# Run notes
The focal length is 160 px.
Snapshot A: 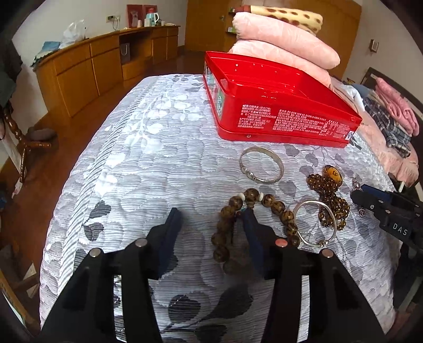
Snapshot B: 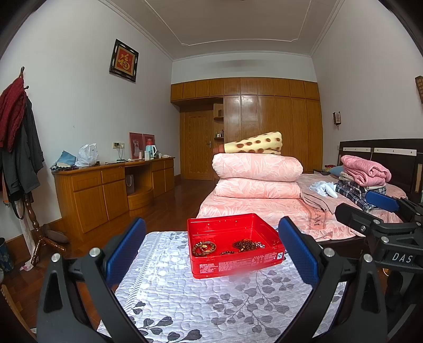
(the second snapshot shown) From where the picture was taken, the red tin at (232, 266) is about 33.6 centimetres away.
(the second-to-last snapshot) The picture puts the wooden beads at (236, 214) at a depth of 12.6 centimetres.
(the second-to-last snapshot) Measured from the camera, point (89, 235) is 9.7 centimetres away.
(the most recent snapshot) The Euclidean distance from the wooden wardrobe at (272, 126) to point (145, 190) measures 286.7 centimetres.
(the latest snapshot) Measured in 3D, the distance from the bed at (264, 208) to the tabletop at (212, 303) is 78.0 centimetres.
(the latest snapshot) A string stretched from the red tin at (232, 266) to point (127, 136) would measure 262.1 centimetres.
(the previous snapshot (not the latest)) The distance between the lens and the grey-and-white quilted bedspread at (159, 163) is 15.4 centimetres.
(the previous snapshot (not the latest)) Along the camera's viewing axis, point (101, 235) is 10.1 centimetres out.
